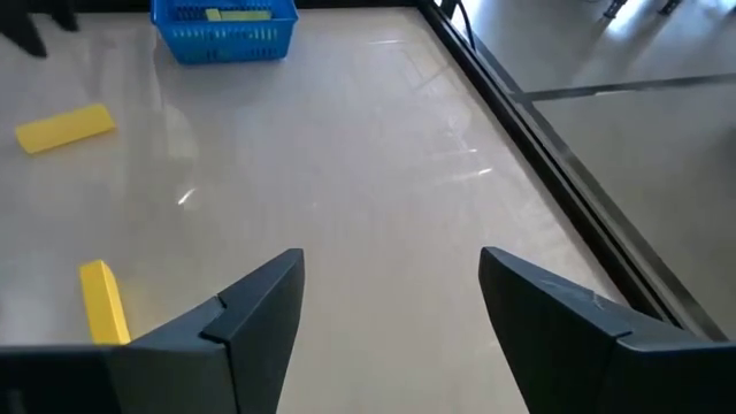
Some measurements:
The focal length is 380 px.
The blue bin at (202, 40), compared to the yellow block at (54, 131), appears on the right side in the image.
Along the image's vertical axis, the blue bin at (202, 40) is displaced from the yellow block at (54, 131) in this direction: up.
